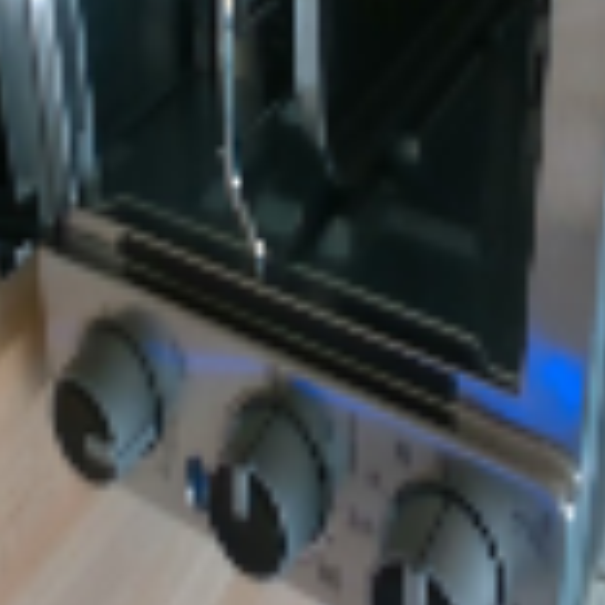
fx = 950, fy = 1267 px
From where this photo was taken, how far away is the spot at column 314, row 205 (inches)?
roughly 12.8 inches

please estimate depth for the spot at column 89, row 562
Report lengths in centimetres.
roughly 43.9 centimetres

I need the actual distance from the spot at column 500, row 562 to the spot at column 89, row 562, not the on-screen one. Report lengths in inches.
roughly 9.0 inches

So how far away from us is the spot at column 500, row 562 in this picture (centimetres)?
roughly 27.5 centimetres

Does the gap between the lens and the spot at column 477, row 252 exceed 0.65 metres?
no

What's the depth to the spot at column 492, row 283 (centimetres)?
roughly 29.5 centimetres

